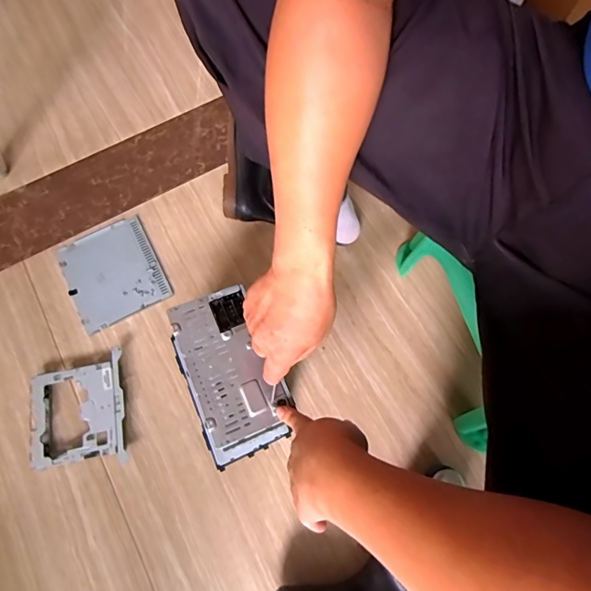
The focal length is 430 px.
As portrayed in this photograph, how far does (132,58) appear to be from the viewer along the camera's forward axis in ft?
3.009

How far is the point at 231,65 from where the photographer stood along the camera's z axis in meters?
0.394

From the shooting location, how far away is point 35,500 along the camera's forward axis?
65.6cm

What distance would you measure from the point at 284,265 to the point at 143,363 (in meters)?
0.432

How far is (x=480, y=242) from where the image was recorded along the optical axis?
16.13 inches

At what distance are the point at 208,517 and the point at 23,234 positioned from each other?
0.602 m

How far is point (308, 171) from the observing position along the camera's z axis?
1.122 ft

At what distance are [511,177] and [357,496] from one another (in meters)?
0.296

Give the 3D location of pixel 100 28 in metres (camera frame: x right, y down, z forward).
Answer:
(-0.436, -0.595, 0.954)

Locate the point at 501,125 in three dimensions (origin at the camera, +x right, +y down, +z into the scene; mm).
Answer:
(182, -150, 375)

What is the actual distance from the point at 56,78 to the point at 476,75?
35.75 inches

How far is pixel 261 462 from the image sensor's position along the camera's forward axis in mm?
656

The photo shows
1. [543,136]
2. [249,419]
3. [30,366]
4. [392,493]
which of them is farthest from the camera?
[30,366]

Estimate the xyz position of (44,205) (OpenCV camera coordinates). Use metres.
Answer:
(-0.477, -0.171, 0.812)

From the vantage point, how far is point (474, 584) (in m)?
0.215

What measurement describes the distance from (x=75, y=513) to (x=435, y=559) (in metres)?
0.611

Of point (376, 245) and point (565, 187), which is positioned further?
point (376, 245)

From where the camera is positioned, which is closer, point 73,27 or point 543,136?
point 543,136

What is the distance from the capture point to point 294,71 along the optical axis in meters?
0.315

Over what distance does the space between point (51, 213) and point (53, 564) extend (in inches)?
23.24

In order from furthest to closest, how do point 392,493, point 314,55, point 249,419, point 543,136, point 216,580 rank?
point 216,580 > point 249,419 > point 543,136 > point 314,55 > point 392,493

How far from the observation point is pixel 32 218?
2.638 ft

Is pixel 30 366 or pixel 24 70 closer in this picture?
pixel 30 366
